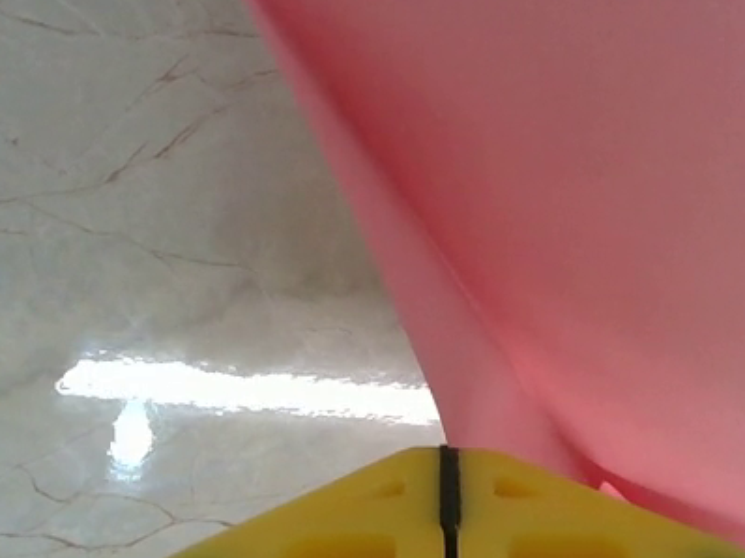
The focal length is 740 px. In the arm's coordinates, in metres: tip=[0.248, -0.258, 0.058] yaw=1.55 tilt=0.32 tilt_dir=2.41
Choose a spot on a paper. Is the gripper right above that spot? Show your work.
Paper: pixel (581, 122)
Spot straight below the gripper: (398, 357)
Offset right in the picture ≈ 0.032 m
Offset up in the picture ≈ 0.042 m
Picture right, in the arm's axes = (cos(yaw), sin(yaw)) = (cos(1.55), sin(1.55)) = (0.021, 1.000)
Picture up, in the arm's axes = (-sin(yaw), cos(yaw)) = (-1.000, 0.021)
Move = offset right · picture right + offset up · picture up = 0.032 · (0.021, 1.000) + 0.042 · (-1.000, 0.021) = (-0.041, 0.033) m
Goal = tip + move = (0.248, -0.258) + (-0.041, 0.033) = (0.207, -0.225) m
Length of the move = √((-0.041)² + 0.033²) = 0.053 m
Lined up (within 0.02 m)? 0.053 ≥ 0.02, so no
